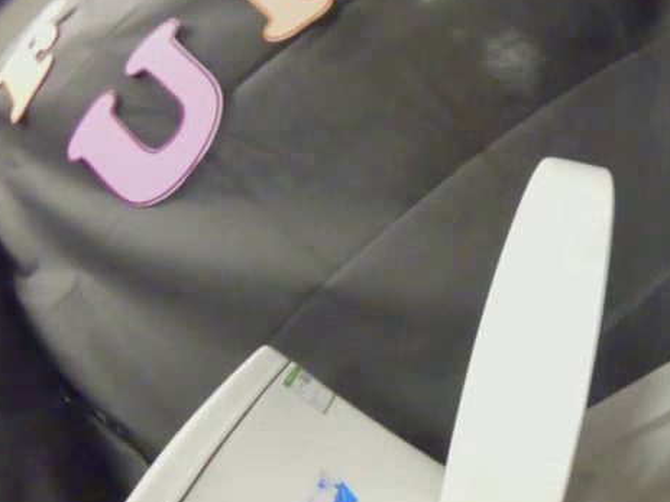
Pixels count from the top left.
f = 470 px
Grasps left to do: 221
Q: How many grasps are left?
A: There are 221 grasps left to do.
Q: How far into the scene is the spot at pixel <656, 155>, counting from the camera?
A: About 59.6 centimeters.
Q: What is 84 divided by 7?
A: 12
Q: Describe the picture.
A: A tilted view shows colored letter cutouts on dark sheeting above a white fixture that looks like a toilet tank with a raised lid.
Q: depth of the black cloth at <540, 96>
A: About 63.8 centimeters.
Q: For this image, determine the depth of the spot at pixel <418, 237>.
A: About 68.7 centimeters.
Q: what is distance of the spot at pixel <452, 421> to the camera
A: About 68.9 centimeters.
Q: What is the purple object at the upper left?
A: It is a purple cutout shaped like the letter U.
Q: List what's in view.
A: Colored letter cutouts, dark sheeting, white toilet-like fixture, small sticker
